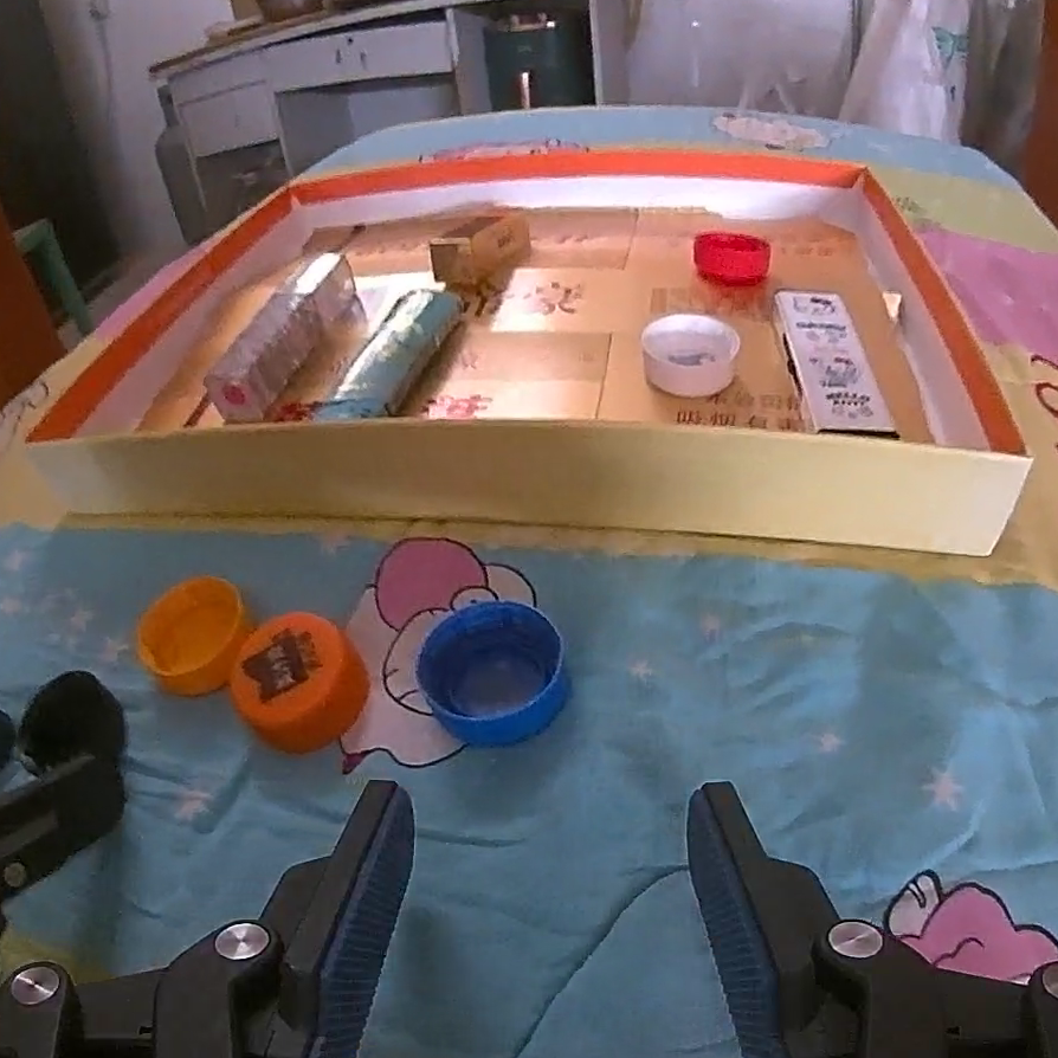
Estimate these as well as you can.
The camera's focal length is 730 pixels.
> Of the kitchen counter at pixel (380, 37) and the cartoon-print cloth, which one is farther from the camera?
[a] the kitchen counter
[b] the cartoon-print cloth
[a]
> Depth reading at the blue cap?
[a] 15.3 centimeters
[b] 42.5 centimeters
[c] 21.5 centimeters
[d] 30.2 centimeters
[a]
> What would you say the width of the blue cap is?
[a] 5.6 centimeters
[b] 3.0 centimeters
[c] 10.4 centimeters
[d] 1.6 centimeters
[b]
